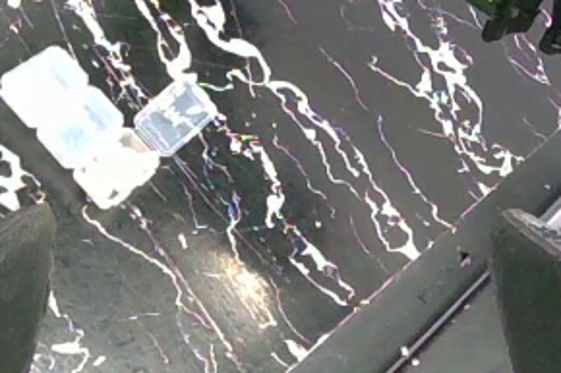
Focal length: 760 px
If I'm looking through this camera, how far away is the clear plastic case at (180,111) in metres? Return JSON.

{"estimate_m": 0.408}

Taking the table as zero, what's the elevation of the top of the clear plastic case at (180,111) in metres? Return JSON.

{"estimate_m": 0.032}

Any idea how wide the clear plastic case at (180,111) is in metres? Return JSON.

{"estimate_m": 0.028}

